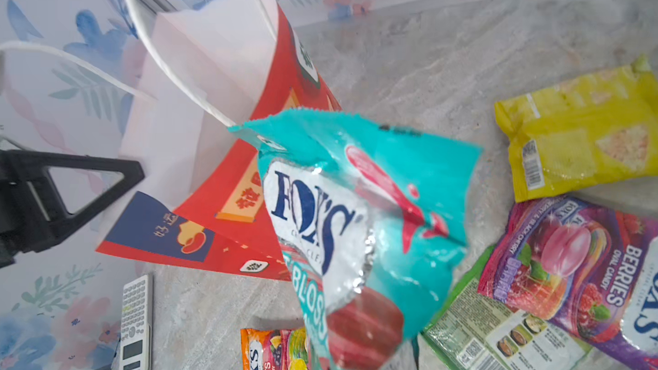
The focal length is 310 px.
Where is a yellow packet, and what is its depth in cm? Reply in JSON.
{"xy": [591, 130], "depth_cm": 30.6}
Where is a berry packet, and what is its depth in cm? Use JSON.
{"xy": [588, 265], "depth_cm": 28.2}
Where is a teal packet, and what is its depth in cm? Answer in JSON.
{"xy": [348, 219], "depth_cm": 8.0}
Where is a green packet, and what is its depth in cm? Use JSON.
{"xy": [506, 352], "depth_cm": 31.5}
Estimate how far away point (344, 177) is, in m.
0.086
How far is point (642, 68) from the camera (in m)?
0.320
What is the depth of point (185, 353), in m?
0.528
